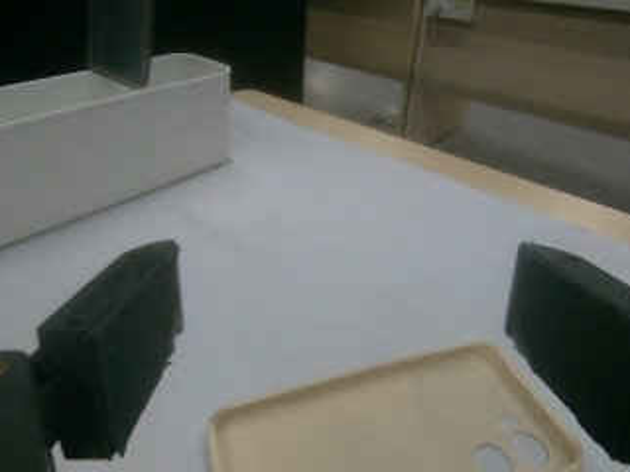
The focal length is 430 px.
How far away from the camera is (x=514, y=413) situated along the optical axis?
22.8 cm

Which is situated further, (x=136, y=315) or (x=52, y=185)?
(x=52, y=185)

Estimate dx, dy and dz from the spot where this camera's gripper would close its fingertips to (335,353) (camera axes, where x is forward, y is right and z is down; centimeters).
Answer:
(14.7, 0.6, 6.4)

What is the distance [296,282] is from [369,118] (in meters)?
2.162

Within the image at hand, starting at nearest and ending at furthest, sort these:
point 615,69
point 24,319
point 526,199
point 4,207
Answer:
point 24,319 < point 4,207 < point 526,199 < point 615,69

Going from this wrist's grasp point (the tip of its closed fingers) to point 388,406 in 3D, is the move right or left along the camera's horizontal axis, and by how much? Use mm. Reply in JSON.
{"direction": "right", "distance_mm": 33}

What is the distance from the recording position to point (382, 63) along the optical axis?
1.834 metres

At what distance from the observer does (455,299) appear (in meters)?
0.298

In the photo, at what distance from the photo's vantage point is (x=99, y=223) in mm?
361

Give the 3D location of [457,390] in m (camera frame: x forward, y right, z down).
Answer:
(0.240, 0.079, 0.086)

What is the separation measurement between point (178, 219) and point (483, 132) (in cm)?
221.1

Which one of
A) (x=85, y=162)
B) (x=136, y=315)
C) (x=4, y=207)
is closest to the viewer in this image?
(x=136, y=315)

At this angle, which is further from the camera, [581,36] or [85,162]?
[581,36]

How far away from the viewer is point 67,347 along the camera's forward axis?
2.36 inches

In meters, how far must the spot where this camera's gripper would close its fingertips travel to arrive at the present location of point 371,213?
0.277

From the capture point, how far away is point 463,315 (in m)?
0.287

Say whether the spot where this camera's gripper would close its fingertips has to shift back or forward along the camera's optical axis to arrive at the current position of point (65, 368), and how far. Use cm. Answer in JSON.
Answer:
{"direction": "back", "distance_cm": 5.2}

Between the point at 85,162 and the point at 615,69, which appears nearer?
the point at 85,162

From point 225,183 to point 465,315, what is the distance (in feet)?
0.830

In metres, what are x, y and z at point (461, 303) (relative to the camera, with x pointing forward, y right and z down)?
(0.296, 0.101, 0.047)

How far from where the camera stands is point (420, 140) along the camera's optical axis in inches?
79.99

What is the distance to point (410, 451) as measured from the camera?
0.693 ft

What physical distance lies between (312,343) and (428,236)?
0.149 metres

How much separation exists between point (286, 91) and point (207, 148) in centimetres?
116.0

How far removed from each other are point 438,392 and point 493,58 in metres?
1.615

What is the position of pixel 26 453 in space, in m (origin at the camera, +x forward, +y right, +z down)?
(0.044, -0.030, 0.023)

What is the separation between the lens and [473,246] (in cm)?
34.8
